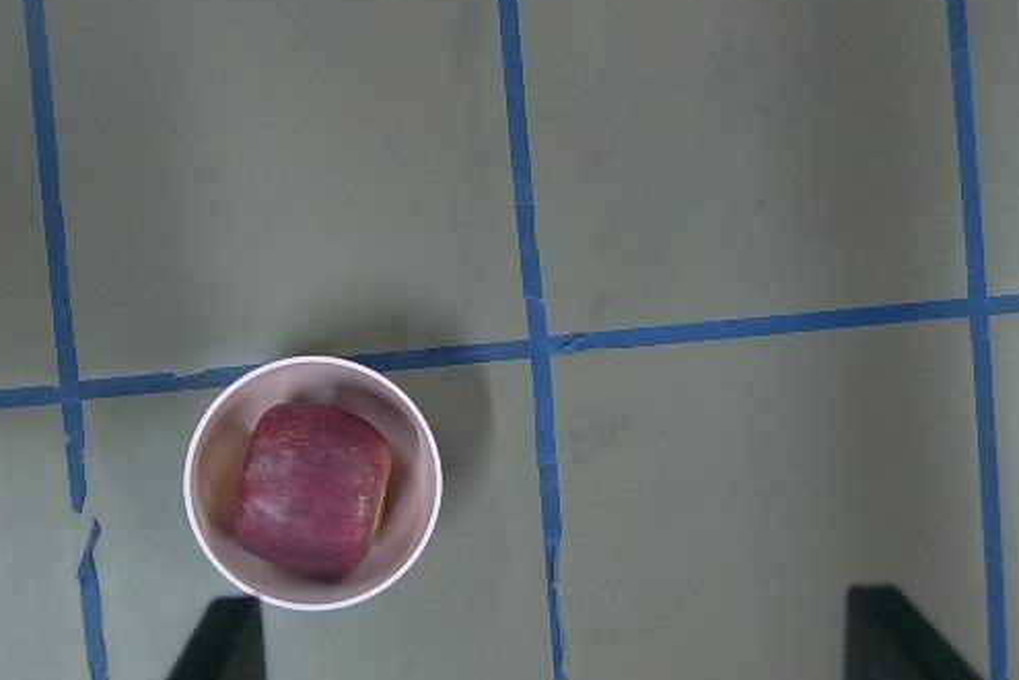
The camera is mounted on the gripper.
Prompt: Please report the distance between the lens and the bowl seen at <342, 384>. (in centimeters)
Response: 47.6

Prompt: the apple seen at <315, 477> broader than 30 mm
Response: yes

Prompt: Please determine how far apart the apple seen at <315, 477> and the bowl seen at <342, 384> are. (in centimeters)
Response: 5.0

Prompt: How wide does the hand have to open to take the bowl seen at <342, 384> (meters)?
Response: 0.120

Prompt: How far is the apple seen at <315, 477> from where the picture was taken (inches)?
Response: 17.6

